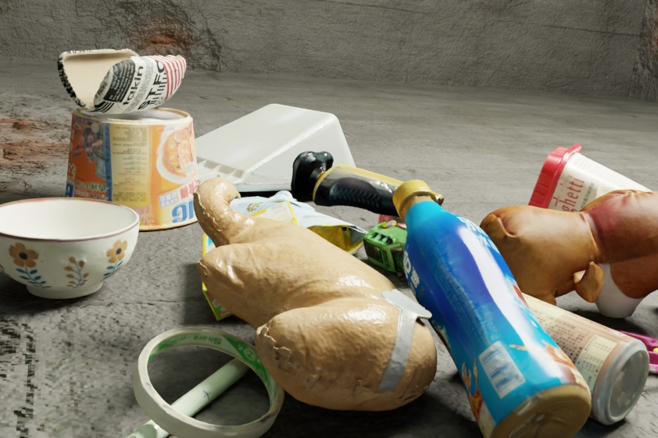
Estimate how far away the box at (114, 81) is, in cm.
75.1
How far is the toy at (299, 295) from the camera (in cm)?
47.9
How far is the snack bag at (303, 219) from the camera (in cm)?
77.1
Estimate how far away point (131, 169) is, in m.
0.73
